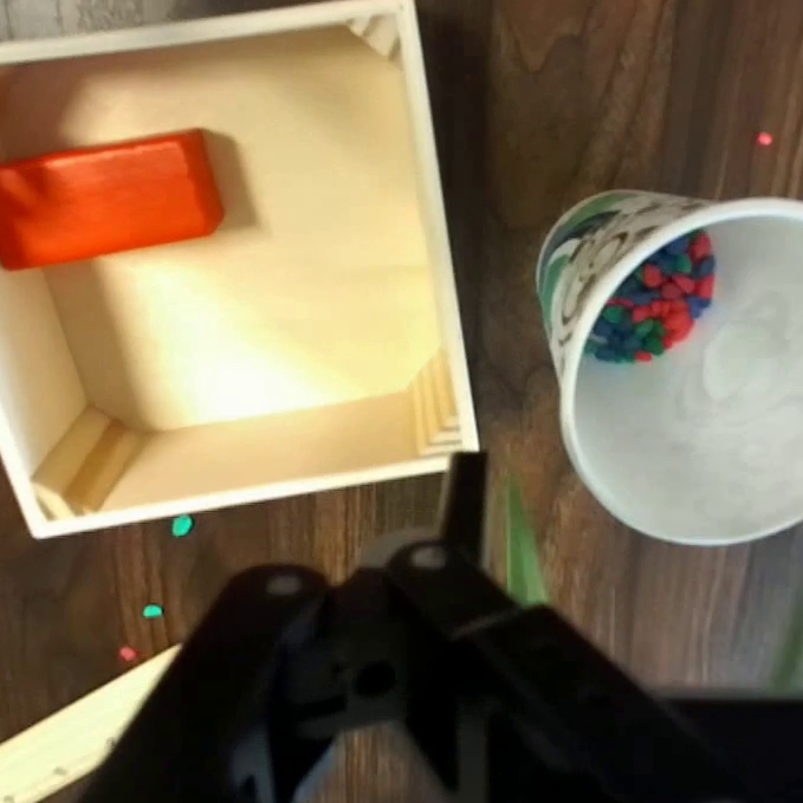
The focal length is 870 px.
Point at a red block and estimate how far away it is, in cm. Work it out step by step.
Location: (99, 200)
Endpoints: (87, 148), (107, 254)
Apparent size = √((107 − 87)² + (254 − 148)²) = 108 px
True size ≈ 3.0 cm
Depth = focal length × true size ÷ apparent size = 870 × 3.0 ÷ 108 = 24.2 cm
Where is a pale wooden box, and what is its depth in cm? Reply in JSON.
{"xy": [240, 323], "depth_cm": 29.9}
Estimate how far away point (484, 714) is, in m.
0.097
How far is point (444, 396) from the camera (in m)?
0.283
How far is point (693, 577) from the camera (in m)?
0.382
